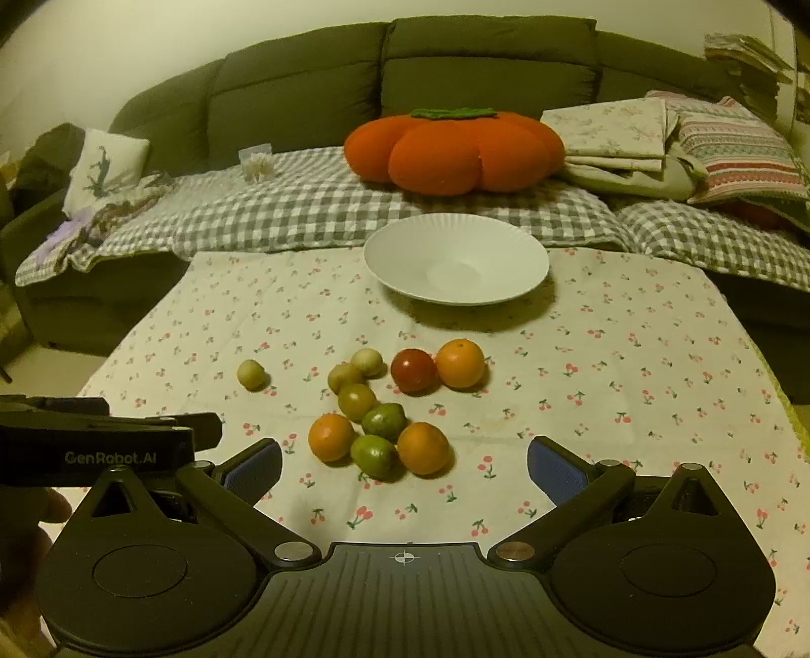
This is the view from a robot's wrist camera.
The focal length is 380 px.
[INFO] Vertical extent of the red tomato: 2.4 centimetres
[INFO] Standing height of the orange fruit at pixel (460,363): 2.9 centimetres
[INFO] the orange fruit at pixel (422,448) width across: 3.3 centimetres
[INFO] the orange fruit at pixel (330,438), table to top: 2.5 centimetres
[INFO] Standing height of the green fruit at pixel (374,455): 2.1 centimetres
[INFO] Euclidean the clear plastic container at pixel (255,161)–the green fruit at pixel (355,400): 61.4 centimetres
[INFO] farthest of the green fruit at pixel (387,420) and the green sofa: the green sofa
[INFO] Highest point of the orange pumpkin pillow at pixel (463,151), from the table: 16.3 centimetres
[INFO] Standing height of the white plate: 4.0 centimetres
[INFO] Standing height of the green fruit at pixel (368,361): 1.8 centimetres
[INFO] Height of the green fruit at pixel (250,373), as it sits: 1.7 centimetres
